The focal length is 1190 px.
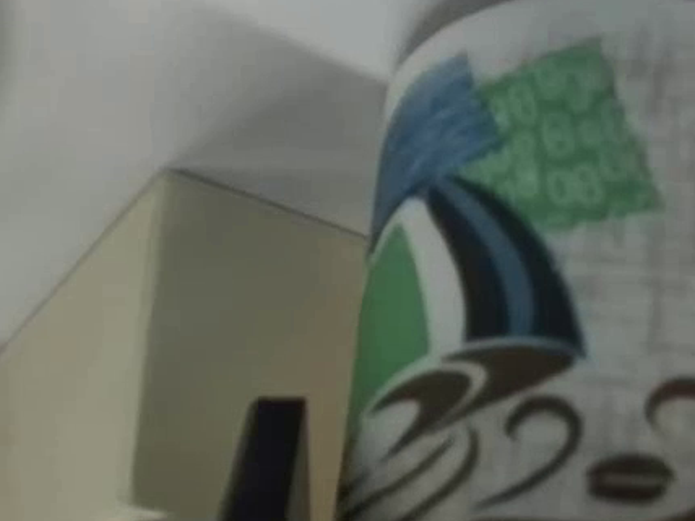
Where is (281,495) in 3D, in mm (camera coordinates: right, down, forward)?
(-7, 27, 134)

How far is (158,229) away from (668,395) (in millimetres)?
112

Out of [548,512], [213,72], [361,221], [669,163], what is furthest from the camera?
[361,221]

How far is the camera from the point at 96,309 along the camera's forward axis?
23.1 centimetres

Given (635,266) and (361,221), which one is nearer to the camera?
(635,266)

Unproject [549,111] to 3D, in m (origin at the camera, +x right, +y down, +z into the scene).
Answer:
(0.027, -0.020, 0.155)

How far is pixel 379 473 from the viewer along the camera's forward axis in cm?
14.1

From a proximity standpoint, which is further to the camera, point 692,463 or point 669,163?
point 669,163

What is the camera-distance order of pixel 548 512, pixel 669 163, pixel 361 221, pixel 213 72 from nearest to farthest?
pixel 548 512
pixel 669 163
pixel 213 72
pixel 361 221

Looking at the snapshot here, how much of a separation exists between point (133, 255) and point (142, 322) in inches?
0.71

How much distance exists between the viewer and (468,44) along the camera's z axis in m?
0.169

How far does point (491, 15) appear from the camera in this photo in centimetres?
17.0

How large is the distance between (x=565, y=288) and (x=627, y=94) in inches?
1.24

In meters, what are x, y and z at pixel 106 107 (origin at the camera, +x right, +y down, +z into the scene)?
(-0.040, -0.026, 0.203)

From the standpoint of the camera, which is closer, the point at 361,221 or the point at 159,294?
the point at 159,294

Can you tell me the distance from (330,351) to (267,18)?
0.214 feet

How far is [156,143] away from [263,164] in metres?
0.019

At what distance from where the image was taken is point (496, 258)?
14.6 centimetres

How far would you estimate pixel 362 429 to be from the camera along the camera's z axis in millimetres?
151

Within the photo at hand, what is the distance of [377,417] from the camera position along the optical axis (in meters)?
0.147

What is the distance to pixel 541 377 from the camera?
0.134 m

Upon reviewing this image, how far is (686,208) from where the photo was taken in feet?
0.476

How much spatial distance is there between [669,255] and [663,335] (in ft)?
0.038
